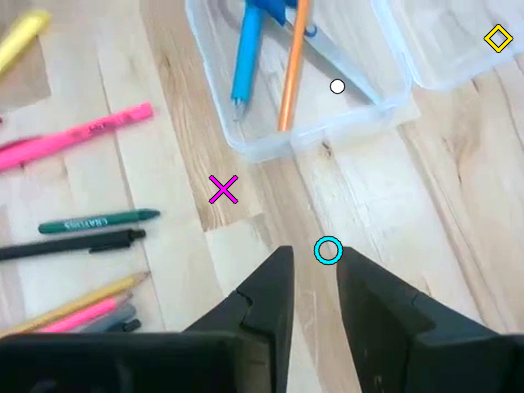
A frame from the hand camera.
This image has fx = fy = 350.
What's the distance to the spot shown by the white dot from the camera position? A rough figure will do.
Depth: 0.26 m.

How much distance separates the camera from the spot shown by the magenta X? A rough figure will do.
Somewhere near 0.26 m.

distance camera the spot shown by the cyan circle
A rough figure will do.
The spot shown by the cyan circle sits about 0.24 m away.

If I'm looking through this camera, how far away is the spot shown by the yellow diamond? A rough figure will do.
That's 0.26 m.

